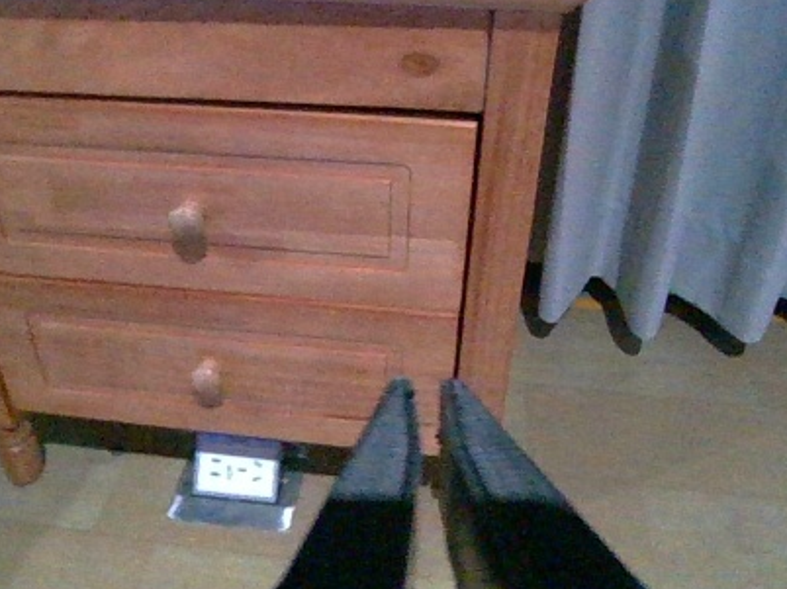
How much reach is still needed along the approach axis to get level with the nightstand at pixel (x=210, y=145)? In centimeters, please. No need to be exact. 40 centimeters in the pointing direction.
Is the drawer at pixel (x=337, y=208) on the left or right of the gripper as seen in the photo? Left!
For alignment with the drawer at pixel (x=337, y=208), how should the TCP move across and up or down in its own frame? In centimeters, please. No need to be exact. Go 2 centimeters left and 18 centimeters down.
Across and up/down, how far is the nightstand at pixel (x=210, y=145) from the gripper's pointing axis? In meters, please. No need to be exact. Go 0.11 meters left and 0.14 meters down.
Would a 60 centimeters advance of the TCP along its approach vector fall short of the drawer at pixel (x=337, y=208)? no
